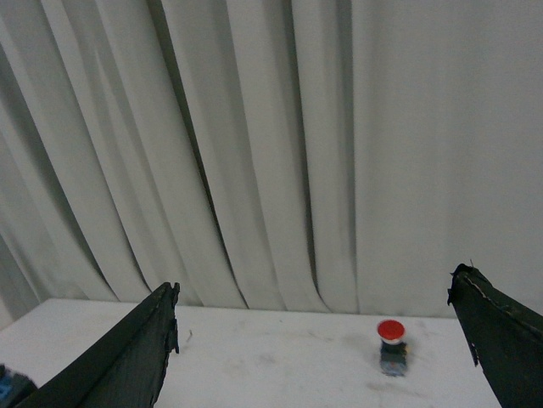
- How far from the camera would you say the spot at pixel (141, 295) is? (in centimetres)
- Seen from the camera, the spot at pixel (141, 295) lies at a depth of 78.9 centimetres.
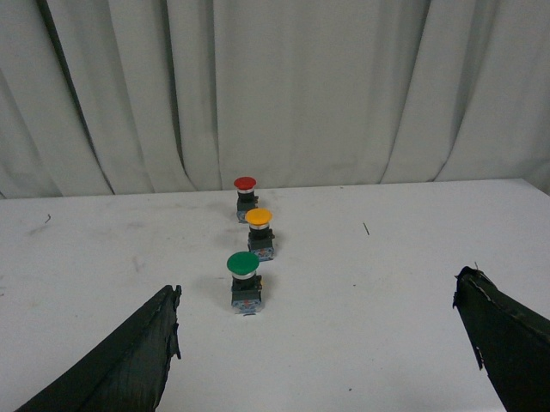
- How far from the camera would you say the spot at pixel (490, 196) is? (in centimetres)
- Seen from the camera, the spot at pixel (490, 196) lies at a depth of 66.7 centimetres.
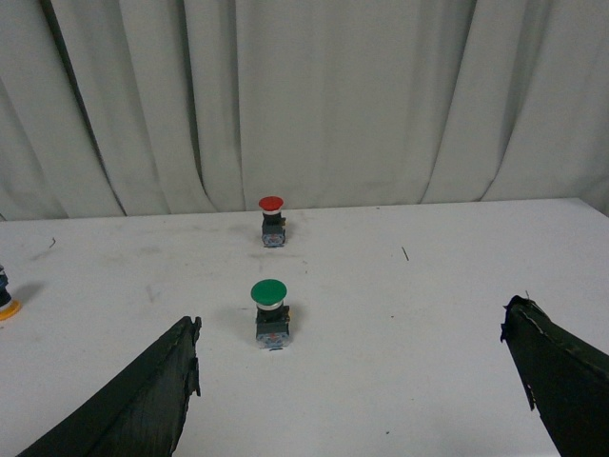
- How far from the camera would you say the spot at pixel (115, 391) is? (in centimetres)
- Seen from the camera, the spot at pixel (115, 391) lies at a depth of 7.1 centimetres.
